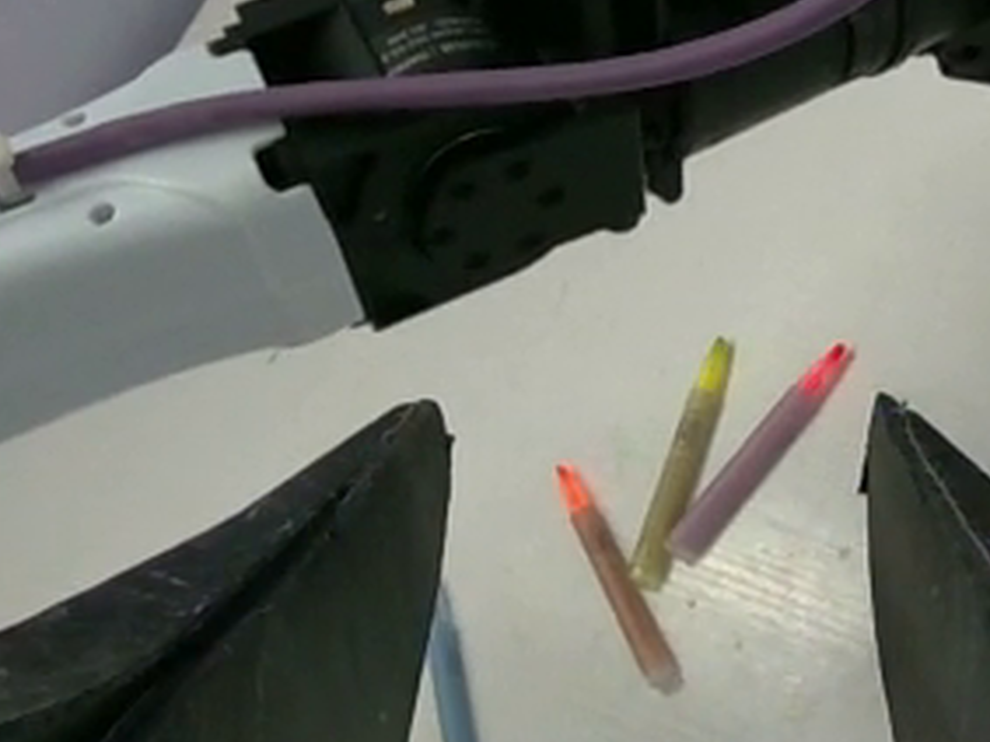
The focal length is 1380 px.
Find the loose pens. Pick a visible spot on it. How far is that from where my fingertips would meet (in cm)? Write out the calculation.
Where the fingertips would meet: pixel (650, 440), depth ≈ 14.9 cm
Loose pens: pixel (680, 453), depth ≈ 55.8 cm
Forward = object depth - fingertip depth = 55.8 - 14.9 = 40.9 cm
Right of the fingertips ≈ -0.3 cm
Down from the fingertips ≈ 5.6 cm
Straight-line distance = √(forward² + right² + down²) = √(40.9² + (-0.3)² + 5.6²) = 41.3 cm
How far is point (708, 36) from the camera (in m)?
0.304
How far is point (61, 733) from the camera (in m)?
0.066
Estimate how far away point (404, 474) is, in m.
0.130
